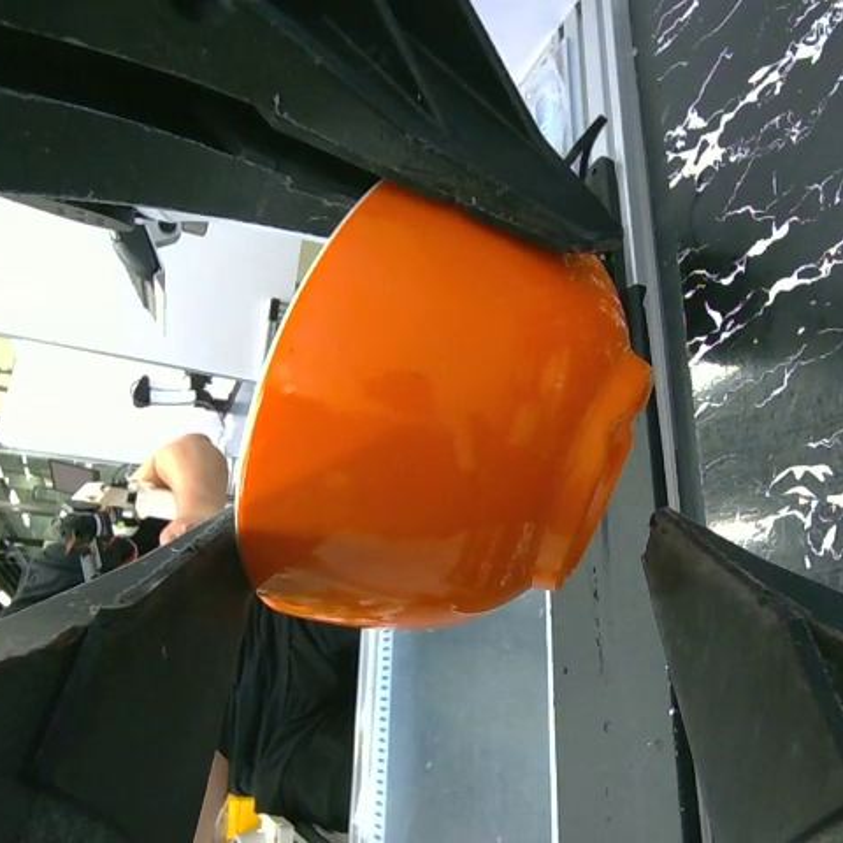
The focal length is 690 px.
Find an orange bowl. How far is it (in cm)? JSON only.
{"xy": [455, 387], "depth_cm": 11.9}
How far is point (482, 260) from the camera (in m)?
0.124
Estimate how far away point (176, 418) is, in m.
3.165
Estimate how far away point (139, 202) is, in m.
0.128
